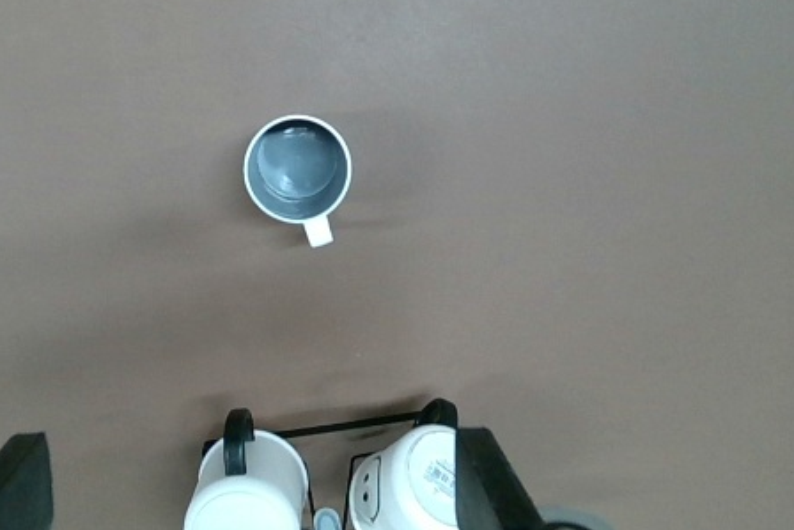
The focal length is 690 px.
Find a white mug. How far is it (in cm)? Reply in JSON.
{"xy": [403, 490], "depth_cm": 51.0}
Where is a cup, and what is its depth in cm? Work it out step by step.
Position in the image: (245, 509)
Edge pixels: (198, 487), (299, 518)
Size in pixels = sqrt((299 - 198)^2 + (518 - 487)^2) = 106 px
Actual size ≈ 8.1 cm
Depth = focal length * actual size / size in pixels = 690 * 8.1 / 106 = 52.7 cm
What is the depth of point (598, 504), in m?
0.661
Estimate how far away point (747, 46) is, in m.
0.598
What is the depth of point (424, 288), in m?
0.635
